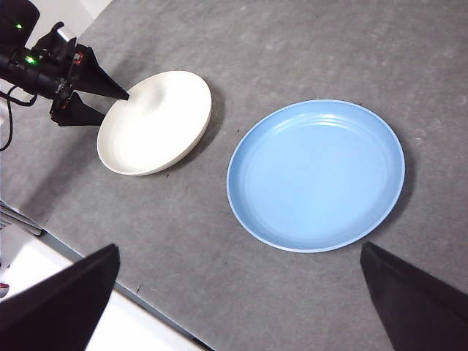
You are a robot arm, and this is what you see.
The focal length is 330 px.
Q1. How far ahead of the fingertips, in the direction they point, is the blue plate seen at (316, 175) (inches)? A rough figure will do.
A1. The remaining forward travel before the fingers are even with the blue plate is 10 inches.

Q2. How far must I translate sideways so my jaws align with the blue plate (inches)? A rough figure will do.
A2. The left/right displacement of the blue plate relative to the tool tip is 4 inches to the right.

